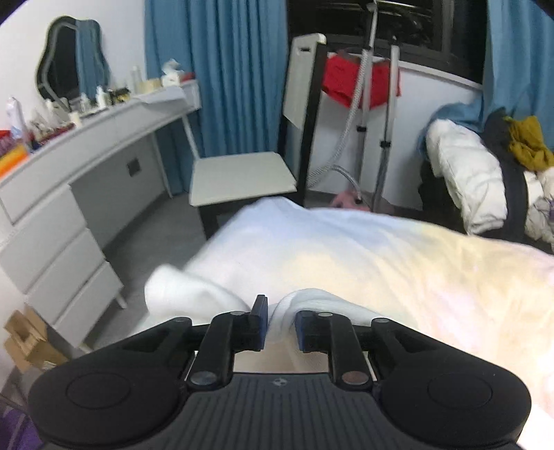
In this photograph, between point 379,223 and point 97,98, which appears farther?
point 97,98

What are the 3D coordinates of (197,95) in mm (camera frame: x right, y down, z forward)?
(-478, -813, 1267)

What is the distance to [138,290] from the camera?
115.8cm

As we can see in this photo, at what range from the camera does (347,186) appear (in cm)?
142.4

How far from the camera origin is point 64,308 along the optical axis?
2.257 ft

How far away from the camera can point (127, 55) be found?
108.2cm

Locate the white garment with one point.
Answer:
[215, 294]

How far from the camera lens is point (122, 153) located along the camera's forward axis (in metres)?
1.328

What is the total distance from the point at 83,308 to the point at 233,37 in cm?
146.5

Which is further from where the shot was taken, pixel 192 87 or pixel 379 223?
pixel 192 87

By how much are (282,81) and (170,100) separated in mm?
572

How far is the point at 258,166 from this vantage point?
1.117 metres

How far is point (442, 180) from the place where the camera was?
902mm

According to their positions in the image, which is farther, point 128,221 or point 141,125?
point 128,221

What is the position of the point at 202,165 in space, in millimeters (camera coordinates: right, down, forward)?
(-378, -345, 1165)

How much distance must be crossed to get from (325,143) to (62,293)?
1.371 metres

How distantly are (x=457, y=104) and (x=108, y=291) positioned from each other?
173.1 centimetres

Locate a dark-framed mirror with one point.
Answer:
(69,62)

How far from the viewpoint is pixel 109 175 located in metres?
1.264

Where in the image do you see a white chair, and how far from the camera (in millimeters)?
[242,176], 1053 millimeters
